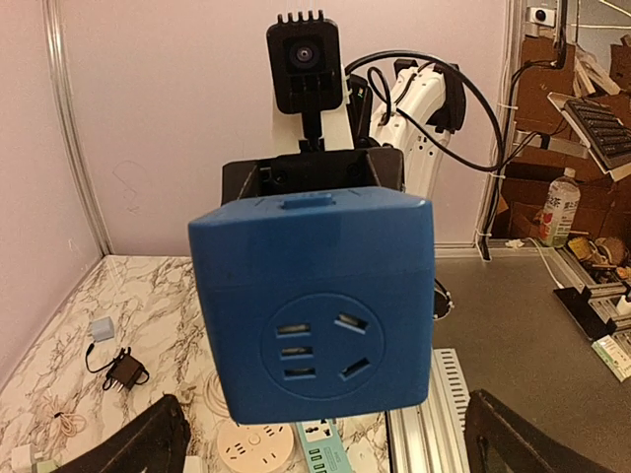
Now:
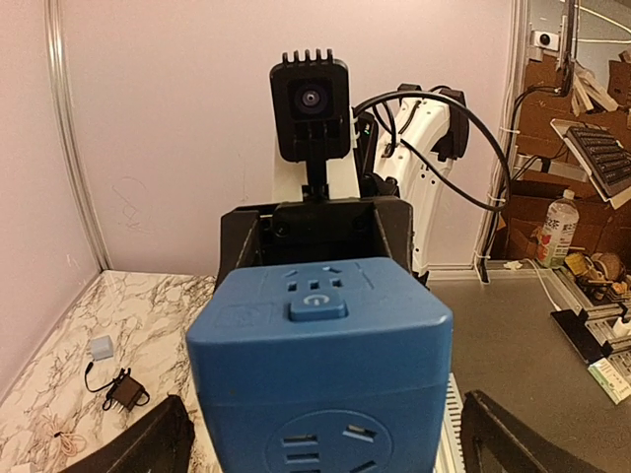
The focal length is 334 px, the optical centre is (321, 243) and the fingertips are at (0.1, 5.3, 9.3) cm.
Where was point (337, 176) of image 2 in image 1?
[332, 131]
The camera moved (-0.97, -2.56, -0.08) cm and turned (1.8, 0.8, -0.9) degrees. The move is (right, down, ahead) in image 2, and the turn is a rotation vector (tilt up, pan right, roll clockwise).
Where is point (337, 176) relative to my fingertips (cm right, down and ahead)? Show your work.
Same point in image 1: (332, 131)
Lens distortion: too large to triangulate
Estimated depth ≈ 17.8 cm
Right of the camera = (x - centre x) · depth / focal length = (337 - 321) · 17.8 / 334 = 0.9 cm
Down from the camera = (y - centre y) · depth / focal length = (176 - 243) · 17.8 / 334 = -3.6 cm
Offset = (right, down, depth) - fingertips = (0.9, -3.6, 17.8) - (0.1, 5.3, 9.3) = (0.8, -8.9, 8.5) cm
Would closing now pinch that exact spot? no
